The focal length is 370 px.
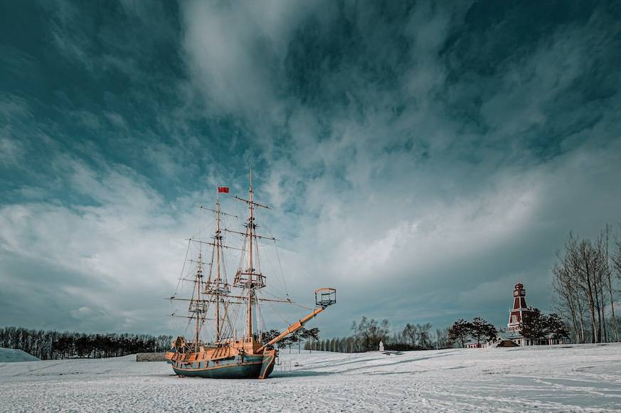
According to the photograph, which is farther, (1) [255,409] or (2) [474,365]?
(2) [474,365]

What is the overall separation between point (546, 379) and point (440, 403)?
9733 mm

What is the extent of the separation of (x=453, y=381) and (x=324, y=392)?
8.01m

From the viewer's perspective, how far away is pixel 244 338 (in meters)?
39.9

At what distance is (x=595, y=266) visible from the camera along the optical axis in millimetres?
51406

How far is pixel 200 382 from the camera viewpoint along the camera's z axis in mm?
32625

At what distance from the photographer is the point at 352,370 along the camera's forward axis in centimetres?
4122

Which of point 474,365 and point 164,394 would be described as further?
point 474,365

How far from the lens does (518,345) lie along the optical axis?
74.4 m

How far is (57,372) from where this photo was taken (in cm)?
5894

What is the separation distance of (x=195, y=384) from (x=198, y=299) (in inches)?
1807

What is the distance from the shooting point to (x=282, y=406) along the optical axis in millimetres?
13719

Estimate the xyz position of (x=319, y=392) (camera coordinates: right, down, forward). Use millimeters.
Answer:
(450, 9035, 18078)

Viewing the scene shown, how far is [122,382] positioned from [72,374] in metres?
28.1

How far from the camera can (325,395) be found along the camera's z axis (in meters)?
16.5

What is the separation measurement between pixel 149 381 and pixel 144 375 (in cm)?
1679

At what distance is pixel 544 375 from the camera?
21.0 metres

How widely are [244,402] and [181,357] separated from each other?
4292 centimetres

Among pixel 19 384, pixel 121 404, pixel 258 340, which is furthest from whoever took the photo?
pixel 258 340

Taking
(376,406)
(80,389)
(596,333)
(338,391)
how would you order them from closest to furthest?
(376,406) → (338,391) → (80,389) → (596,333)

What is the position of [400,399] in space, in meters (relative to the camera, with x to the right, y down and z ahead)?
(3.54, 7.54, 14.54)

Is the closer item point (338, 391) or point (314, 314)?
point (338, 391)

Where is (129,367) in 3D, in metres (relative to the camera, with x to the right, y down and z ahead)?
(-35.57, 31.65, 73.12)
